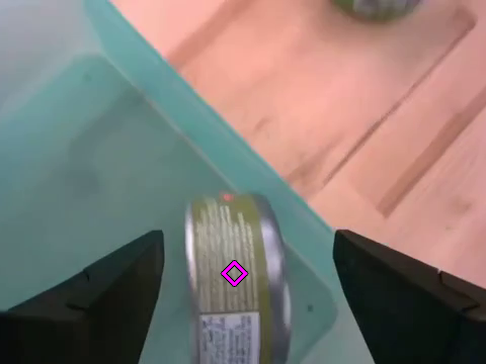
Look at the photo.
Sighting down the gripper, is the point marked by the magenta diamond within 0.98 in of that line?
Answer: yes
